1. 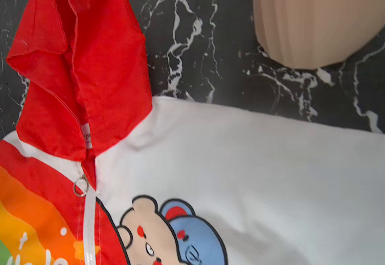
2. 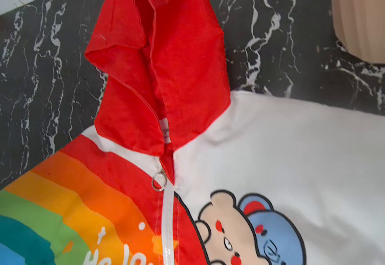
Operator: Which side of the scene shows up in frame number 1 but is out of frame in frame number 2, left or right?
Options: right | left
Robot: right
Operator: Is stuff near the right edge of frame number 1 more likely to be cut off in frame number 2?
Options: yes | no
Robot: yes
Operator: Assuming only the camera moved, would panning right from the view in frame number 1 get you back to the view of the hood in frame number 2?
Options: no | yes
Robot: no
